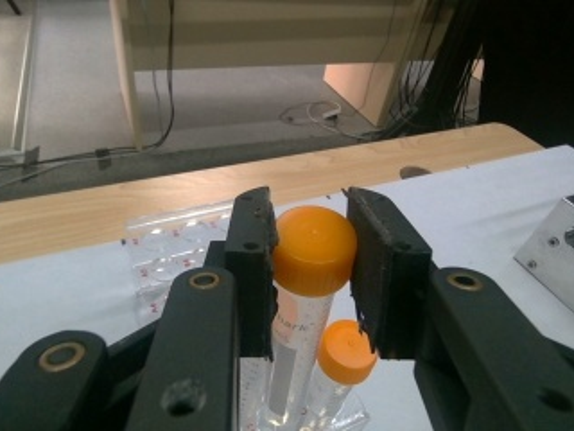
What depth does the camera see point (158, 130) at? 168.9 cm
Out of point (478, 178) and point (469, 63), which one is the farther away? point (469, 63)
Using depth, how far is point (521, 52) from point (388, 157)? 104.4 cm
